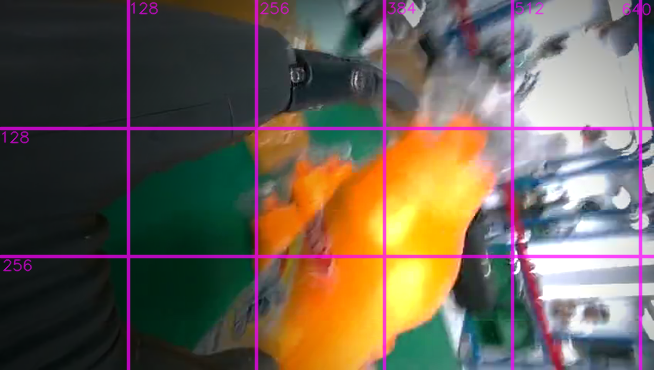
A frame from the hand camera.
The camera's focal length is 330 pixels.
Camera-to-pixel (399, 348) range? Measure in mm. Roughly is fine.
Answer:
711 millimeters
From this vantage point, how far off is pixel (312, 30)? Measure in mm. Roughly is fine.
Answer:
662 millimeters
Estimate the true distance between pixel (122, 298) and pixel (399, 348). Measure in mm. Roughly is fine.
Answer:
604 millimeters
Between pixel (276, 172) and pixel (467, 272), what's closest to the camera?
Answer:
pixel (276, 172)
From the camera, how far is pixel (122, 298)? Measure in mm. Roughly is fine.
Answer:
265 millimeters
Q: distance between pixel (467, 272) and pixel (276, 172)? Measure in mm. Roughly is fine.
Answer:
805 millimeters
